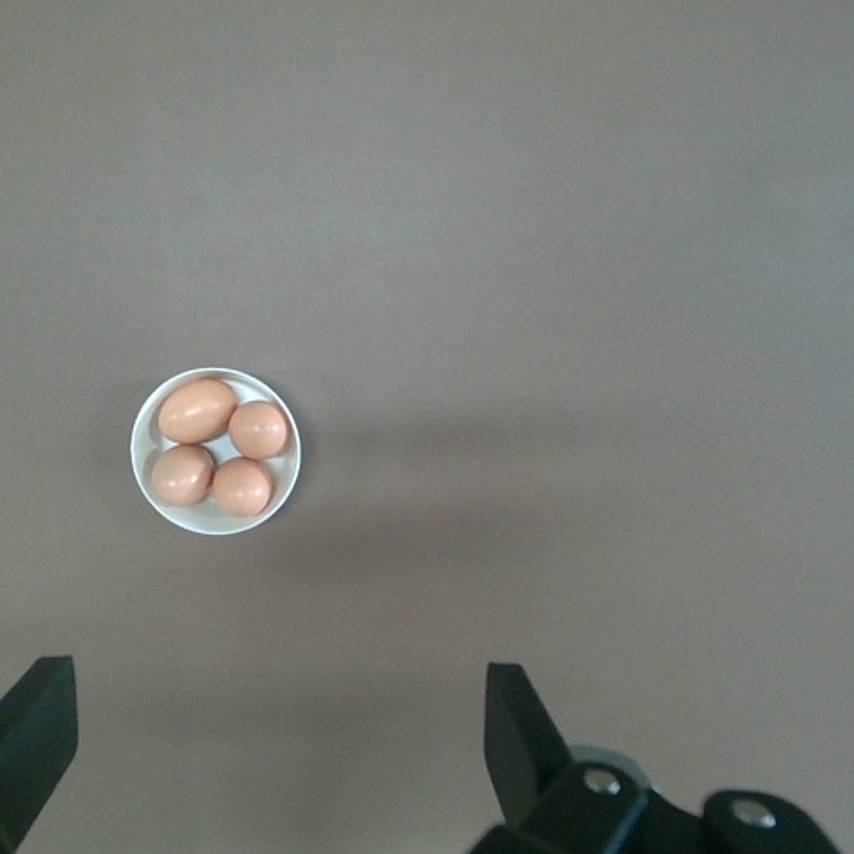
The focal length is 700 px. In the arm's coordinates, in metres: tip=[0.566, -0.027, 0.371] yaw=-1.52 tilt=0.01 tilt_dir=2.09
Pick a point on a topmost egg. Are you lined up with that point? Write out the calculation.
Topmost egg: pixel (194, 416)
Where the gripper would land: (320, 442)
Gap right in the picture ≈ -0.088 m
Gap up in the picture ≈ 0.025 m
Picture right, in the arm's axes = (cos(yaw), sin(yaw)) = (cos(-1.52), sin(-1.52)) = (0.051, -0.999)
Picture up, in the arm's axes = (-sin(yaw), cos(yaw)) = (0.999, 0.051)
Move = gap right * picture right + gap up * picture up = -0.088 * (0.051, -0.999) + 0.025 * (0.999, 0.051) = (0.020, 0.089) m
Goal = tip + move = (0.566, -0.027) + (0.020, 0.089) = (0.586, 0.062) m
Distance to move = sqrt(0.020^2 + 0.089^2) = 0.091 m
Lined up (within 0.02 m)? 0.091 >= 0.02, so no
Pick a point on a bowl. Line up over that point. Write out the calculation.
Bowl: pixel (206, 519)
Where the gripper would land: (320, 442)
Gap right in the picture ≈ -0.082 m
Gap up in the picture ≈ -0.049 m
Picture right, in the arm's axes = (cos(yaw), sin(yaw)) = (cos(-1.52), sin(-1.52)) = (0.051, -0.999)
Picture up, in the arm's axes = (-sin(yaw), cos(yaw)) = (0.999, 0.051)
Move = gap right * picture right + gap up * picture up = -0.082 * (0.051, -0.999) + (-0.049) * (0.999, 0.051) = (-0.053, 0.079) m
Goal = tip + move = (0.566, -0.027) + (-0.053, 0.079) = (0.513, 0.052) m
Distance to move = sqrt((-0.053)^2 + 0.079^2) = 0.095 m
Already lined up (within 0.02 m)? 0.095 >= 0.02, so no
